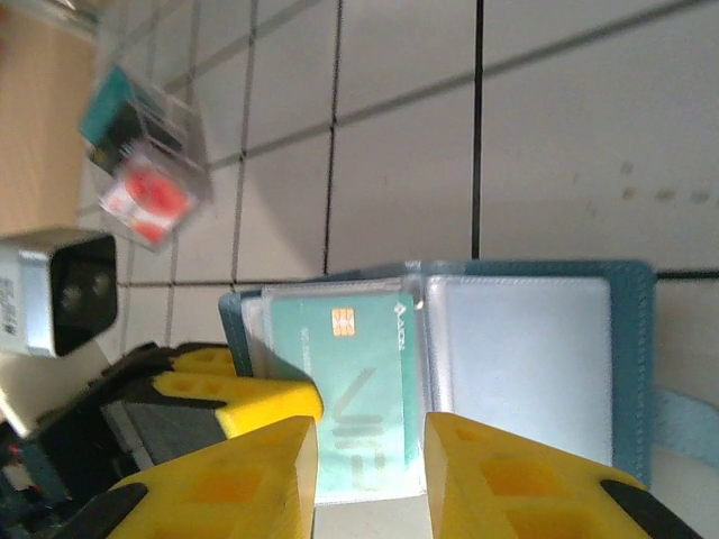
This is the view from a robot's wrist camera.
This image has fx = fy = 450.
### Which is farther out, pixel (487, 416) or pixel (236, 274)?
Probably pixel (236, 274).

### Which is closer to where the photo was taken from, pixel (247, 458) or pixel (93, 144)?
pixel (247, 458)

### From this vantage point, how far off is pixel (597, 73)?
Roughly 17.9 centimeters.

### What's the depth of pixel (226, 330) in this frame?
About 17.4 centimeters from the camera.

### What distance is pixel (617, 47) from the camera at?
I'd say 17.5 centimeters.

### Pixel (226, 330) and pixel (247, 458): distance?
The distance is about 10.9 centimeters.

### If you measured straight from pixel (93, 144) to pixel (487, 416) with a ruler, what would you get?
About 40.9 centimeters apart.

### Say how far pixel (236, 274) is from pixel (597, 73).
Just about 26.0 centimeters.

